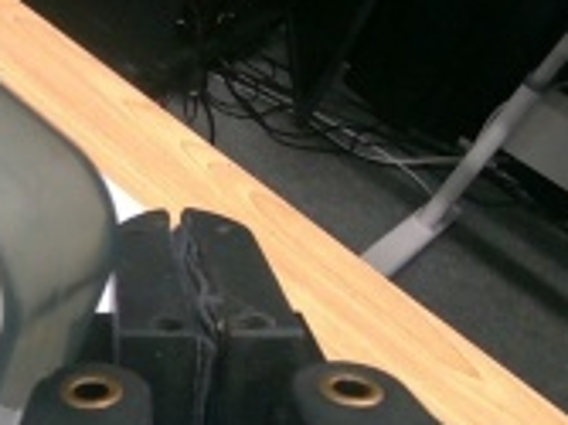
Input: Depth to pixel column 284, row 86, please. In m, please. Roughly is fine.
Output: 1.9 m.
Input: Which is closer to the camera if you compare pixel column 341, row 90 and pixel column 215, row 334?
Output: Pixel column 215, row 334.
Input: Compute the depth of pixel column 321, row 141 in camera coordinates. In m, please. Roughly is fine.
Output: 1.8 m.
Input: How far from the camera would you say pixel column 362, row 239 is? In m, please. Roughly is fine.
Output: 1.6 m.
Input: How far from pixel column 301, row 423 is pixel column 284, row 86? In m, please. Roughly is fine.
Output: 1.9 m.
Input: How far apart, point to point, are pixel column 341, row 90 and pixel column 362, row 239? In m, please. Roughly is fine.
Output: 0.5 m.
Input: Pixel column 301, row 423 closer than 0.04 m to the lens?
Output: No.
